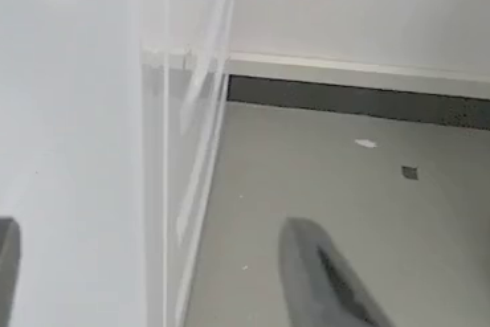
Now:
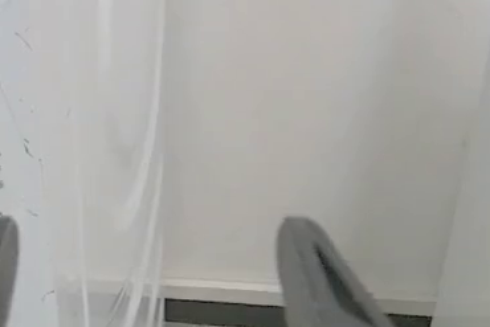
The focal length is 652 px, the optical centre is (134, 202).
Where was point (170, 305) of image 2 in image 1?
[234, 81]
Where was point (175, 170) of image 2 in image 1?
out of view
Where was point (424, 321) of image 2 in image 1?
out of view
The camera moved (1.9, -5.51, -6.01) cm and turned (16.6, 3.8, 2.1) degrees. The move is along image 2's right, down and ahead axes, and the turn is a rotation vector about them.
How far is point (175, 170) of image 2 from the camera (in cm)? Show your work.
Match in image 1: out of view, so can't triangulate
Depth by eye ~ 81.7 cm
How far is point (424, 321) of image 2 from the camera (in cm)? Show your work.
Match in image 1: out of view, so can't triangulate
Depth by eye ~ 85.2 cm
